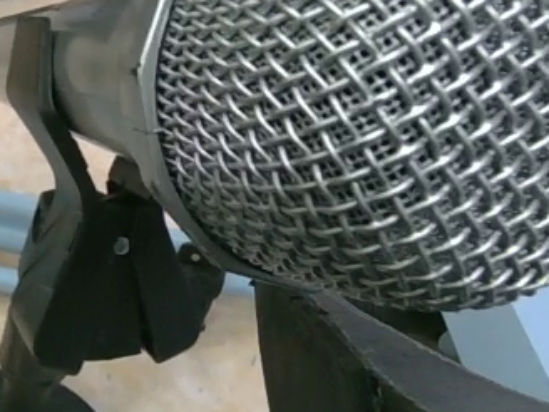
* **far object the spot at pixel (39, 406) vs the spot at pixel (82, 339):** spot at pixel (39, 406)
* **3D distance between the spot at pixel (417, 0) and the spot at pixel (538, 139) (cm):** 1.9
* **sensor-to-spot at pixel (417, 0) distance (cm):** 7.2
* **range to the spot at pixel (479, 332) (cm):** 35.7
* **the spot at pixel (538, 139) depth (cm):** 7.7
